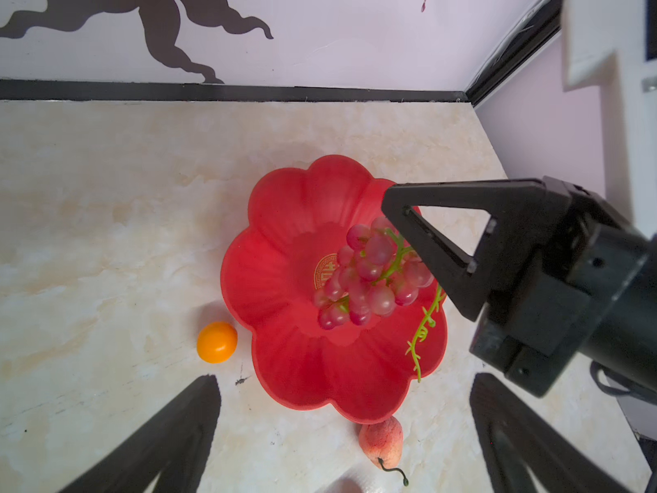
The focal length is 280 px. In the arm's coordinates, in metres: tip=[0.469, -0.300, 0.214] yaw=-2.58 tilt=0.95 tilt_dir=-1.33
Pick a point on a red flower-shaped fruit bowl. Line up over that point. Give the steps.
Red flower-shaped fruit bowl: pixel (348, 367)
Spot straight below the gripper: (263, 378)
Gap right in the picture ≈ 0.091 m
Gap up in the picture ≈ 0.007 m
Picture right, in the arm's axes = (cos(yaw), sin(yaw)) = (cos(-2.58), sin(-2.58)) = (-0.846, -0.533)
Picture up, in the arm's axes = (-sin(yaw), cos(yaw)) = (0.533, -0.846)
Move = gap right * picture right + gap up * picture up = 0.091 * (-0.846, -0.533) + 0.007 * (0.533, -0.846) = (-0.073, -0.054) m
Target = tip + move = (0.469, -0.300) + (-0.073, -0.054) = (0.396, -0.354) m
Length of the move = sqrt((-0.073)^2 + (-0.054)^2) = 0.091 m
Lined up to begin with (within 0.02 m)? 0.091 >= 0.02, so no
